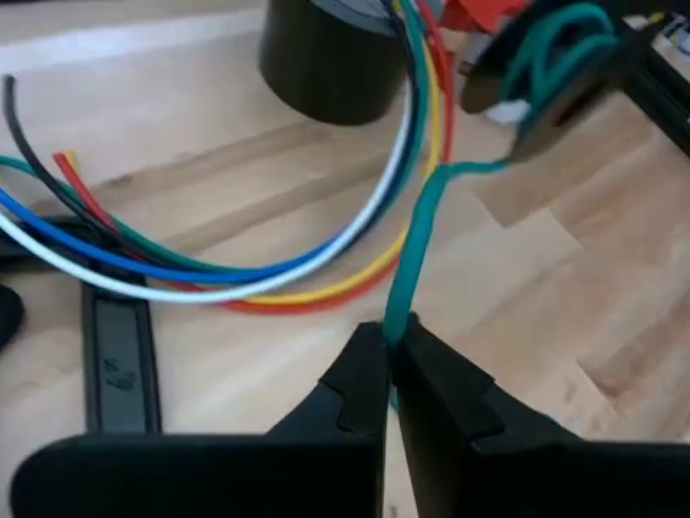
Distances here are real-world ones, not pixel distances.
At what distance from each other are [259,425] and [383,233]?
132mm

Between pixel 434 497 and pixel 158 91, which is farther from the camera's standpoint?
pixel 158 91

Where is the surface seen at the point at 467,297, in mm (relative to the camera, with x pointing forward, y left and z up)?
(285, -75, -23)

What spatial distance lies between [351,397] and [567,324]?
0.274 metres

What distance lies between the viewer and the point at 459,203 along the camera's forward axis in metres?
0.322

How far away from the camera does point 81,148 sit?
9.70 inches

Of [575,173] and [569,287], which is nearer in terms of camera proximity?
[569,287]

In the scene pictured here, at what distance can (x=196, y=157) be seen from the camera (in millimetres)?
268

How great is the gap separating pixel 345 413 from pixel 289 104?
280mm

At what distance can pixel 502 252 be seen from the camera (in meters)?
0.313

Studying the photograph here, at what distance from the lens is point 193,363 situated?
0.699 feet

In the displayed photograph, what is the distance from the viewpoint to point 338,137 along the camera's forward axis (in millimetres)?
313

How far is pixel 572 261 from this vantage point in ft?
1.089

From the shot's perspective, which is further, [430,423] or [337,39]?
[337,39]

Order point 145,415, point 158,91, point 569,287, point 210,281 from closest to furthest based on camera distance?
point 145,415 < point 210,281 < point 158,91 < point 569,287

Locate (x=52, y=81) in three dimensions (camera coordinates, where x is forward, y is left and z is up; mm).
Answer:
(261, 167, 101)

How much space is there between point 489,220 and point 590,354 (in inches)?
4.20

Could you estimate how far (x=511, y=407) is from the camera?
65 millimetres

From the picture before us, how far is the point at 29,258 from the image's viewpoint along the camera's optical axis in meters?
0.198

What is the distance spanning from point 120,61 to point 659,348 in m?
0.399

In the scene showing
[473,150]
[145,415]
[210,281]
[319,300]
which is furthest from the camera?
[473,150]

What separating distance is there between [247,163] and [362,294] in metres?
0.104

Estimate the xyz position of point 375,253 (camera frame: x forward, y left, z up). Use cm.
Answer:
(27.4, -1.8, 0.3)
